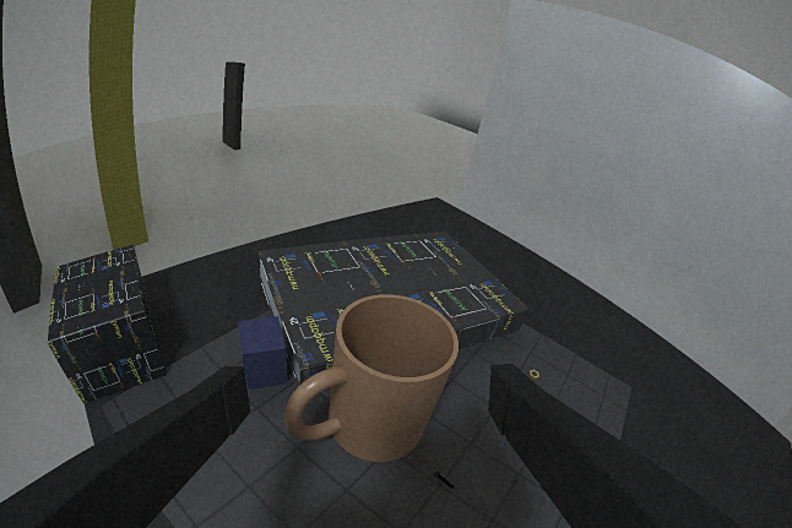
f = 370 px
[request] How far ahead of the fingertips, along the approach axis, is the box @ (103, 325)? I need it in inches. Roughly is fine.
[reply] 3 inches.
[request] Is the tool tip closer to the book @ (378, 270) or the bolt @ (441, 478)?
[reply] The bolt.
[request] Which direction, left or right, aligns the end effector with the block @ (262, 352)?
[reply] Left.
[request] Is the mug @ (372, 397) less than 3.6 inches away from the gripper tips or not? True or false?
[reply] True.
